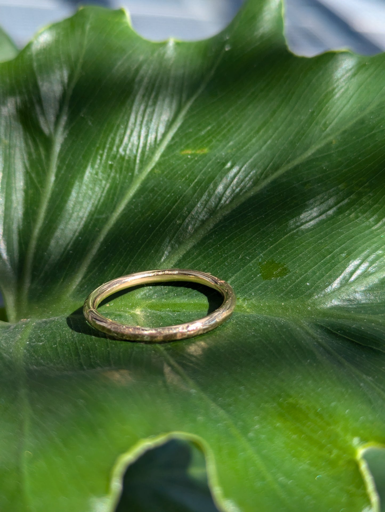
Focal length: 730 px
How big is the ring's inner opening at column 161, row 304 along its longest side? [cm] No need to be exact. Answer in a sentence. In the real world, the longest dimension of the ring's inner opening at column 161, row 304 is about 2 cm.
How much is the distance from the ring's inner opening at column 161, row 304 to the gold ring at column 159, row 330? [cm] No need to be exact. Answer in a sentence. The Euclidean distance from the ring's inner opening at column 161, row 304 to the gold ring at column 159, row 330 measures 1 cm.
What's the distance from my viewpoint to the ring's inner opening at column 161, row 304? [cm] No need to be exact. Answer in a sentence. Measured from the camera, the ring's inner opening at column 161, row 304 is 10 cm away.
